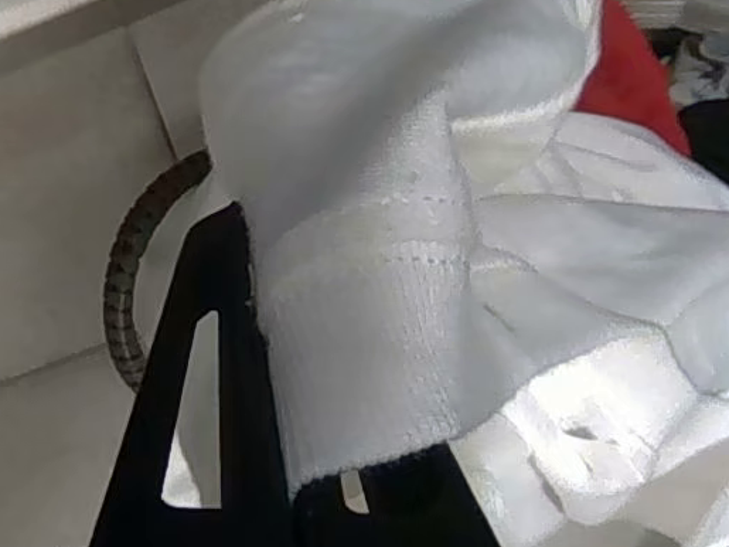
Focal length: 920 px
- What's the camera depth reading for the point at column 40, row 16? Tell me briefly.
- Estimated at 25.9 in.
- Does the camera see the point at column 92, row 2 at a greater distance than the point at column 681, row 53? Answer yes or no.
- Yes.
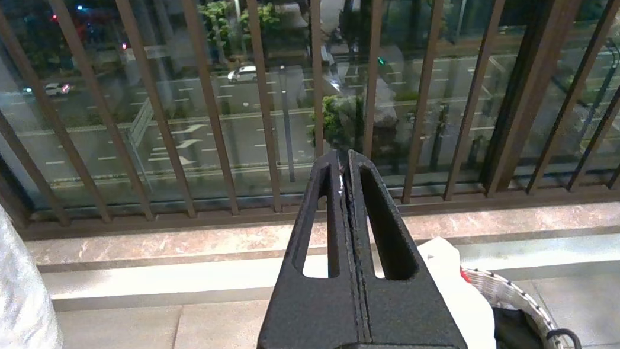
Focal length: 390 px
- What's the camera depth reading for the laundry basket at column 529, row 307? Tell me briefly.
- Estimated at 35.0 in.
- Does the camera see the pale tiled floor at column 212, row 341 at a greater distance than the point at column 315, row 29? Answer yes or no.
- Yes.
